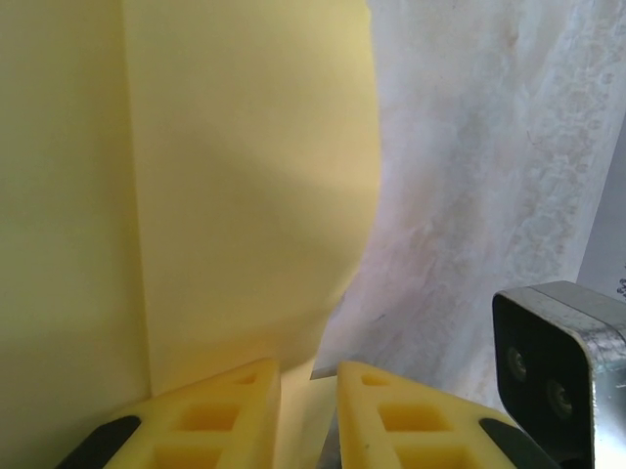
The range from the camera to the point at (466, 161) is 14.8 cm.
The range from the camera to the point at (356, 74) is 9.0 cm.
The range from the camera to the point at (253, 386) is 7.5 cm.
